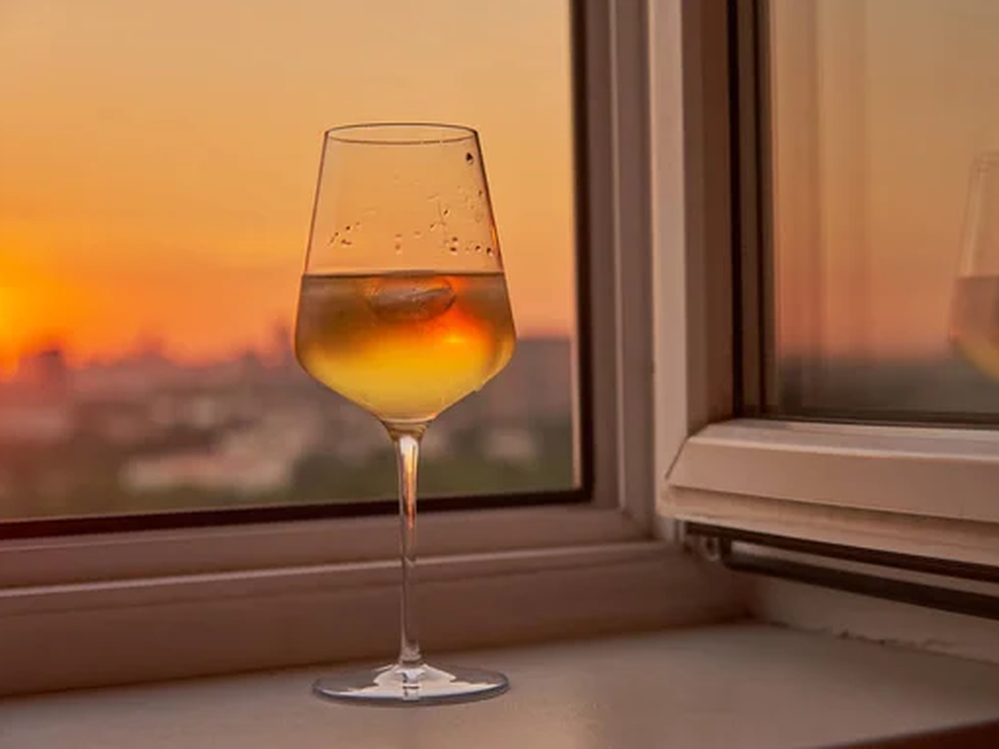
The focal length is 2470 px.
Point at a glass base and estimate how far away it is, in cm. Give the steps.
Pixel: (413, 685)
Endpoints: (315, 687), (509, 683)
Apparent span = sqrt((509 - 315)^2 + (687 - 683)^2) = 194 px
True span ≈ 7.7 cm
Distance = focal length * true span / apparent span = 2470 * 7.7 / 194 = 98.0 cm
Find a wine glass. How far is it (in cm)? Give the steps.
Pixel: (405, 327)
Endpoints: (401, 128), (413, 703)
Apparent span = sqrt((413 - 401)^2 + (703 - 128)^2) = 575 px
True span ≈ 22.2 cm
Distance = focal length * true span / apparent span = 2470 * 22.2 / 575 = 95.4 cm
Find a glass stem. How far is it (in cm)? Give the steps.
Pixel: (407, 546)
Endpoints: (405, 431), (407, 667)
Apparent span = sqrt((407 - 405)^2 + (667 - 431)^2) = 236 px
True span ≈ 9.4 cm
Distance = focal length * true span / apparent span = 2470 * 9.4 / 236 = 98.4 cm
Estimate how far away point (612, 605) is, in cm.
112.2
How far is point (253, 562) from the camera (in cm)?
106.5
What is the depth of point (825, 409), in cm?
110.1
